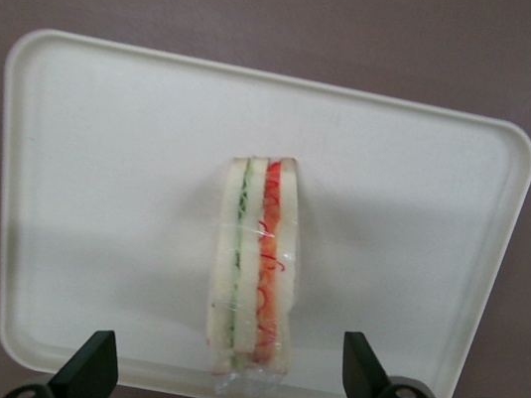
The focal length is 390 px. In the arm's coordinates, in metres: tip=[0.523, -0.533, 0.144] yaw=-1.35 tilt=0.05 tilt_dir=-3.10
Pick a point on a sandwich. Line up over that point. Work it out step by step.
Sandwich: pixel (254, 264)
Going straight down, the gripper lands at: (242, 272)
Error right in the picture ≈ 0.007 m
Error up in the picture ≈ 0.005 m
Picture right, in the arm's axes = (cos(yaw), sin(yaw)) = (cos(-1.35), sin(-1.35)) = (0.219, -0.976)
Picture up, in the arm's axes = (-sin(yaw), cos(yaw)) = (0.976, 0.219)
Move = error right * picture right + error up * picture up = 0.007 * (0.219, -0.976) + 0.005 * (0.976, 0.219) = (0.006, -0.006) m
New position = tip + move = (0.523, -0.533) + (0.006, -0.006) = (0.529, -0.539) m
Length of the move = sqrt(0.006^2 + (-0.006)^2) = 0.008 m
Already lined up (within 0.02 m)? 0.008 < 0.02, so yes
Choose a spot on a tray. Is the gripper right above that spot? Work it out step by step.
Tray: pixel (90, 169)
Going straight down, the gripper lands at: (242, 272)
Error right in the picture ≈ -0.117 m
Error up in the picture ≈ 0.057 m
Picture right, in the arm's axes = (cos(yaw), sin(yaw)) = (cos(-1.35), sin(-1.35)) = (0.219, -0.976)
Picture up, in the arm's axes = (-sin(yaw), cos(yaw)) = (0.976, 0.219)
Move = error right * picture right + error up * picture up = -0.117 * (0.219, -0.976) + 0.057 * (0.976, 0.219) = (0.030, 0.127) m
New position = tip + move = (0.523, -0.533) + (0.030, 0.127) = (0.553, -0.406) m
Length of the move = sqrt(0.030^2 + 0.127^2) = 0.130 m
Lined up (within 0.02 m)? 0.130 >= 0.02, so no
